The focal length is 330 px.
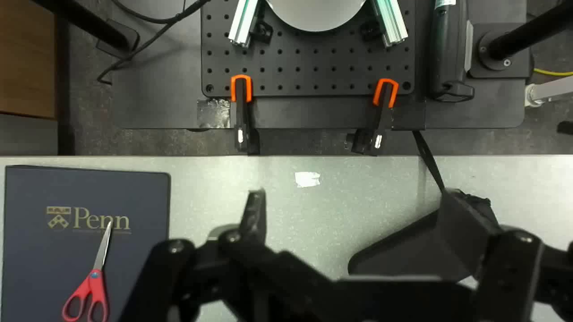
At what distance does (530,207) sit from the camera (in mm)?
532

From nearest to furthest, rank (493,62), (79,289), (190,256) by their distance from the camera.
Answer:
(190,256) → (493,62) → (79,289)

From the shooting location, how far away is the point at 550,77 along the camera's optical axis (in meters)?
1.222

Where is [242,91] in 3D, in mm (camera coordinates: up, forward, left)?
(98, 458, 64)

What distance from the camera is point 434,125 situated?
48.4cm

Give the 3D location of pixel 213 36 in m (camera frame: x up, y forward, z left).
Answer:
(0.182, 0.475, 0.109)

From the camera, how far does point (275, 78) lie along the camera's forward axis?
474mm

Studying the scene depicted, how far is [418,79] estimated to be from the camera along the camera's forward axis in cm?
47.6

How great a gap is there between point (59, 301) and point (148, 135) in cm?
87.1

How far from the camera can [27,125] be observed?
1.143 m

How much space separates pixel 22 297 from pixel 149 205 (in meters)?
0.257

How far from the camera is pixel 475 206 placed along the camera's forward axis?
1.611ft

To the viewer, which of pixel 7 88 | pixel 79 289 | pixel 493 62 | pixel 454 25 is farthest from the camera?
pixel 7 88

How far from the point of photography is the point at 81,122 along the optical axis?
52.73 inches

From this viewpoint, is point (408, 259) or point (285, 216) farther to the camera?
point (285, 216)

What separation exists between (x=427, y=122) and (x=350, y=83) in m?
0.129

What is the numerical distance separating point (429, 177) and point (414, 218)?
72 mm

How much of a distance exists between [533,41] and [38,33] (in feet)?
4.807

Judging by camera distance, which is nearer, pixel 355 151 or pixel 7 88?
pixel 355 151

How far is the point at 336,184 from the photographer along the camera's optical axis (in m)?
0.544

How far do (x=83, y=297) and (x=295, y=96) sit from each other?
47.5 cm

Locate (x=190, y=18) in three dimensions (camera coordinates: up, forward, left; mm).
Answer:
(214, 487, 146)

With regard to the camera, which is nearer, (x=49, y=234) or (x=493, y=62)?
(x=493, y=62)
